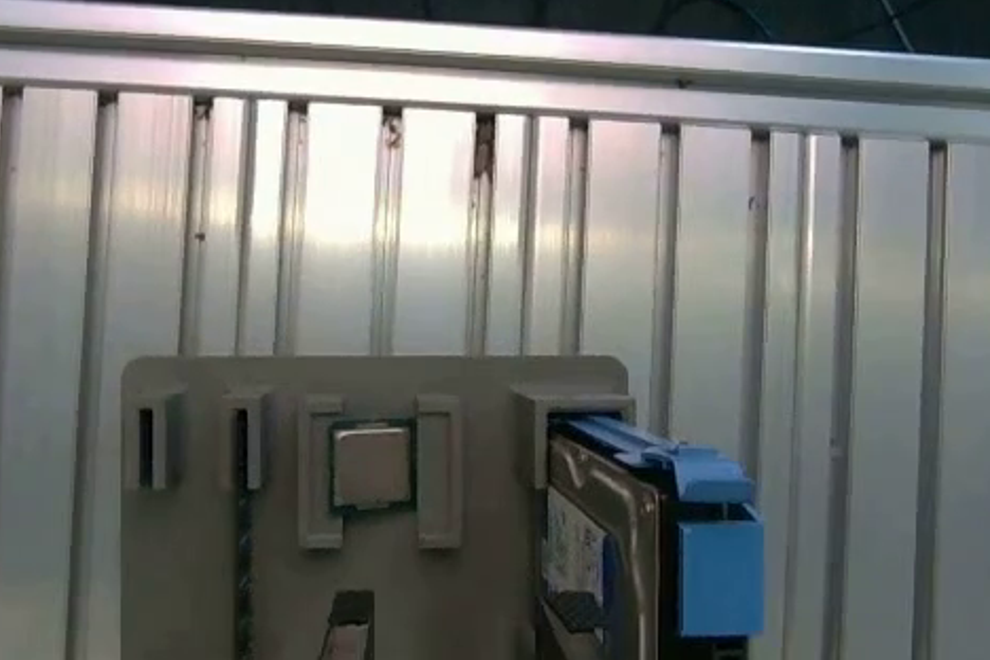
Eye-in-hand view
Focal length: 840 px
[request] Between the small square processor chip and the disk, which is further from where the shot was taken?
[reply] The small square processor chip
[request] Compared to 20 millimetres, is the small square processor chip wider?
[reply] Yes
